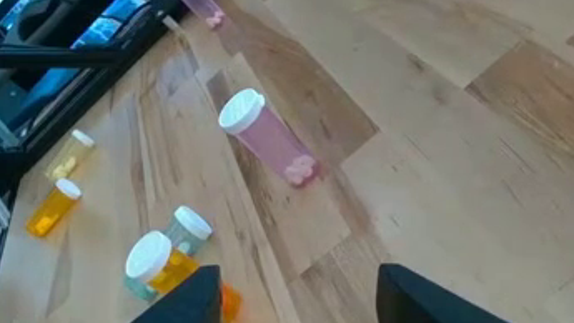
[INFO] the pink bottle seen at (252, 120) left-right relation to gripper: Left
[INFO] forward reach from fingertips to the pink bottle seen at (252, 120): 18.4 cm
